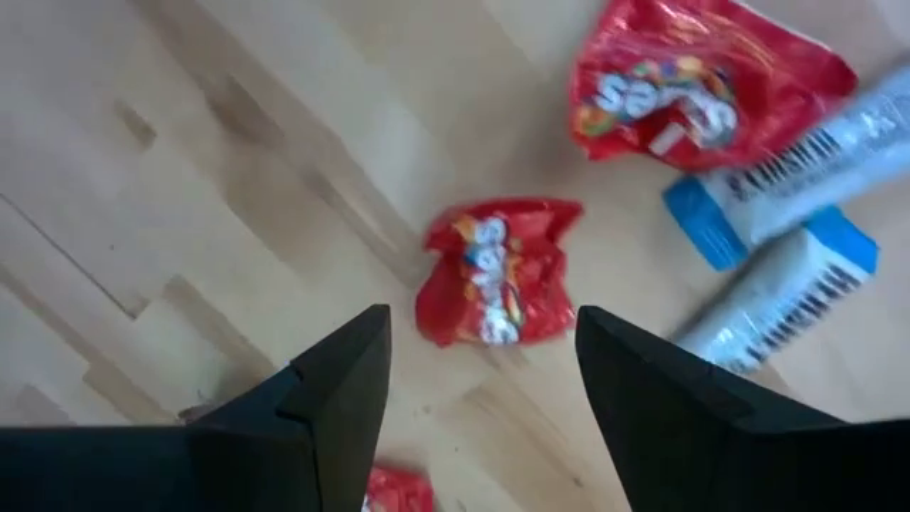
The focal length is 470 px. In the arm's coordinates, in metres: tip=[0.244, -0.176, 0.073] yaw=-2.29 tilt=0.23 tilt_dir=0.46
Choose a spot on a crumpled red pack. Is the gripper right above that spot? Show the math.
Crumpled red pack: pixel (495, 269)
Where the gripper would land: (518, 259)
Offset right in the image: about -0.007 m
Offset up in the image: about -0.002 m
Image right, in the arm's axes = (cos(yaw), sin(yaw)) = (cos(-2.29), sin(-2.29)) = (-0.659, -0.752)
Image up, in the arm's axes = (-sin(yaw), cos(yaw)) = (0.752, -0.659)
Move = offset right * image right + offset up * image up = -0.007 * (-0.659, -0.752) + (-0.002) * (0.752, -0.659) = (0.003, 0.007) m
New position = tip + move = (0.244, -0.176) + (0.003, 0.007) = (0.247, -0.169) m
Length of the move = sqrt(0.003^2 + 0.007^2) = 0.008 m
Lined up (within 0.02 m)? 0.008 < 0.02, so yes
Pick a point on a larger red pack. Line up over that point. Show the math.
Larger red pack: pixel (698, 86)
Where the gripper would land: (518, 259)
Offset right in the image: about 0.054 m
Offset up in the image: about 0.058 m
Image right, in the arm's axes = (cos(yaw), sin(yaw)) = (cos(-2.29), sin(-2.29)) = (-0.659, -0.752)
Image up, in the arm's axes = (-sin(yaw), cos(yaw)) = (0.752, -0.659)
Move = offset right * image right + offset up * image up = 0.054 * (-0.659, -0.752) + 0.058 * (0.752, -0.659) = (0.008, -0.079) m
New position = tip + move = (0.244, -0.176) + (0.008, -0.079) = (0.252, -0.255) m
Length of the move = sqrt(0.008^2 + (-0.079)^2) = 0.079 m
Already lined up (within 0.02 m)? 0.079 >= 0.02, so no
